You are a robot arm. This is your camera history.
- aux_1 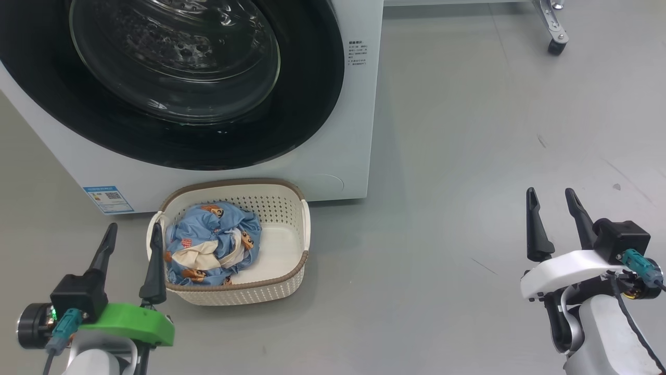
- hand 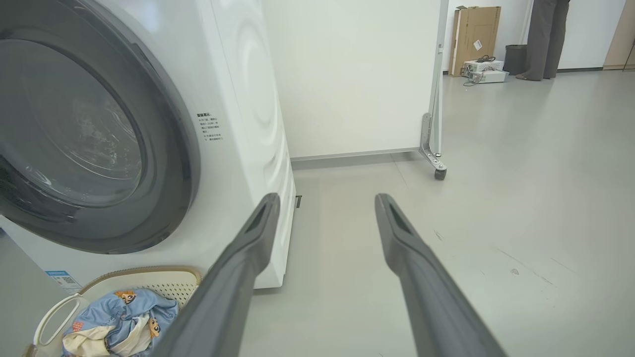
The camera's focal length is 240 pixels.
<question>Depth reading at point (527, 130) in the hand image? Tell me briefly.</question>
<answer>Depth: 125.0 centimeters.</answer>
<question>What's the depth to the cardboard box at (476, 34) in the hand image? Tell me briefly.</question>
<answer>That's 232.2 centimeters.</answer>
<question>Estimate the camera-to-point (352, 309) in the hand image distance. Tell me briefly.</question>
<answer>Around 56.3 centimeters.</answer>
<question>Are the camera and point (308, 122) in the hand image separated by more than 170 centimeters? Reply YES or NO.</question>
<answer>NO.</answer>
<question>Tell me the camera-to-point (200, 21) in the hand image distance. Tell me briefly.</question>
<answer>The depth is 30.5 centimeters.</answer>
